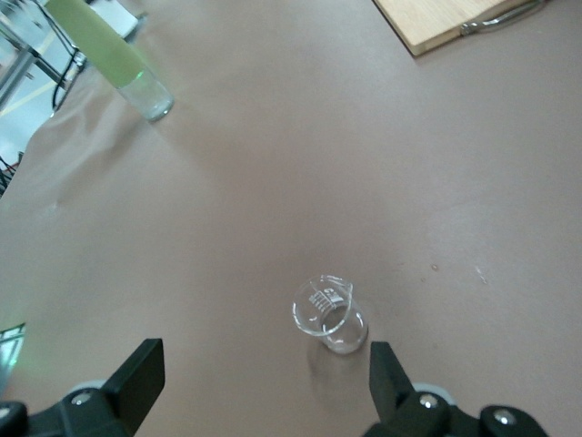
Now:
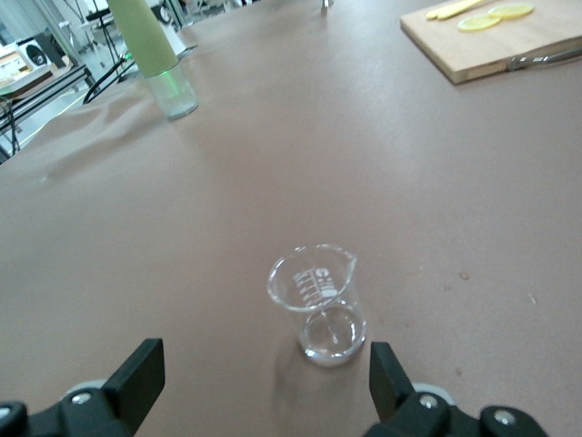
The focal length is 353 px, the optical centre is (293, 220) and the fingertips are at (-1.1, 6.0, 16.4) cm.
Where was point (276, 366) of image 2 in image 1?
[308, 357]
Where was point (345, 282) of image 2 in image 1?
[347, 297]
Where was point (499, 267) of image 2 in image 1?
[460, 256]
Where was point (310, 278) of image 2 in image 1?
[321, 294]
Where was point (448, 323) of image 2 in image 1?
[426, 310]
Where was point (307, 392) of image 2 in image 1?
[334, 374]
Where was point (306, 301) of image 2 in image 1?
[321, 308]
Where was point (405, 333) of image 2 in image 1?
[395, 322]
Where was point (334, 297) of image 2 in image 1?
[340, 301]
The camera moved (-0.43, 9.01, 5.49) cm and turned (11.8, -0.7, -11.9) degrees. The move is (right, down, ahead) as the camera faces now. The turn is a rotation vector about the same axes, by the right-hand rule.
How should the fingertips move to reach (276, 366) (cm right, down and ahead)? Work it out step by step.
In image 1: (308, 357)
Lens distortion: small
Without the rotation = (308, 357) rotated by (-11.8, 0.7, 11.9) degrees = (274, 449)
Shift in y = 449 - 366 = 83 px
Pixels from centre = 449 - 220 = 229 px
Depth = (focal length * move down - pixels from centre * move ahead) / shift = (353 * 9.01 - 229 * 5.49) / 83 = (3180.53 - 1257.21) / 83 = 1923.32 / 83 = 23.2 cm
Right of the camera = (x - centre x) * depth / focal length = (276 - 293) * 23.2 / 353 = -1.1 cm
Down from the camera = (y - centre y) * depth / focal length = (366 - 220) * 23.2 / 353 = 9.6 cm
Offset = (right, down, depth) - fingertips = (-1.1, 9.6, 23.2) - (-1.1, 6.0, 16.4) = (0.0, 3.6, 6.8) cm
Between the fingers? no
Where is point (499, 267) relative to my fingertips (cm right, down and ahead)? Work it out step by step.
In image 1: (460, 256)
Lens distortion: small
Without the rotation = (460, 256) rotated by (-11.8, 0.7, 11.9) degrees = (455, 369)
Shift in y = 369 - 267 = 102 px
Pixels from centre = 369 - 220 = 149 px
Depth = (focal length * move down - pixels from centre * move ahead) / shift = (353 * 9.01 - 149 * 5.49) / 102 = (3180.53 - 818.01) / 102 = 2362.52 / 102 = 23.2 cm
Right of the camera = (x - centre x) * depth / focal length = (499 - 293) * 23.2 / 353 = 13.5 cm
Down from the camera = (y - centre y) * depth / focal length = (267 - 220) * 23.2 / 353 = 3.1 cm
Offset = (right, down, depth) - fingertips = (13.5, 3.1, 23.2) - (-1.1, 6.0, 16.4) = (14.6, -2.9, 6.8) cm
Between the fingers? no
